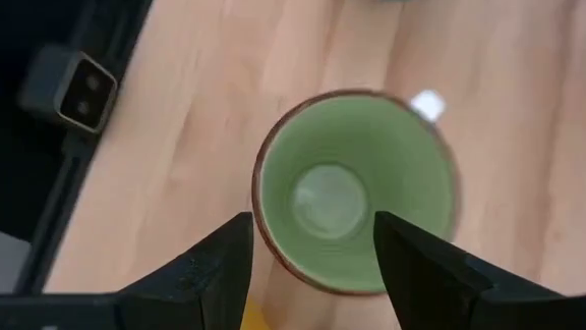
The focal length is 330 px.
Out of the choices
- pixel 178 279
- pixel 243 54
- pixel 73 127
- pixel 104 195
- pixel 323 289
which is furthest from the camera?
pixel 243 54

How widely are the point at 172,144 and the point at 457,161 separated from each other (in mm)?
212

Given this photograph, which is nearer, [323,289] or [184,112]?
[323,289]

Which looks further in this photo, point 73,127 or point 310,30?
point 310,30

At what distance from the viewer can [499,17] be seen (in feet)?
0.893

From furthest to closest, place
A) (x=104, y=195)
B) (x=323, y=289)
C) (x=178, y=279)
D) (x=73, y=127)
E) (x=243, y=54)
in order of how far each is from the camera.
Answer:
1. (x=243, y=54)
2. (x=104, y=195)
3. (x=73, y=127)
4. (x=323, y=289)
5. (x=178, y=279)

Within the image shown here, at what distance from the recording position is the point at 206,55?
255mm

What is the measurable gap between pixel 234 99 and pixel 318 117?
11.4cm

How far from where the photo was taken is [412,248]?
0.263 ft

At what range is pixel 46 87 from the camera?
188mm

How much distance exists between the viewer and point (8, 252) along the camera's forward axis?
222mm

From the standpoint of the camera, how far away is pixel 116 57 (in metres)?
0.248

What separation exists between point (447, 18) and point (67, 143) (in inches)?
12.16

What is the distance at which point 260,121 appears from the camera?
247 millimetres

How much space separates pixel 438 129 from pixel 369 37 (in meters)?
0.091

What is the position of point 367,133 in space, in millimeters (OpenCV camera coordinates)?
(40, -17, 179)

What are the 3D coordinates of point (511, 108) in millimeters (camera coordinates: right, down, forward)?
(170, -44, 258)

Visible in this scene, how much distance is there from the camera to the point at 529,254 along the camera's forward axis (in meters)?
0.238

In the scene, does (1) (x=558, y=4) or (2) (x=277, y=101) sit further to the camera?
(1) (x=558, y=4)

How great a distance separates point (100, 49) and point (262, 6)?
0.129 metres

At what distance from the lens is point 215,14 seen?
26.2cm

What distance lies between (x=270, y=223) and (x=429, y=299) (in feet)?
0.247

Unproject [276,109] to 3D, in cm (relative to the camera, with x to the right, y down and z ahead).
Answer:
(-1.3, -4.2, 24.9)
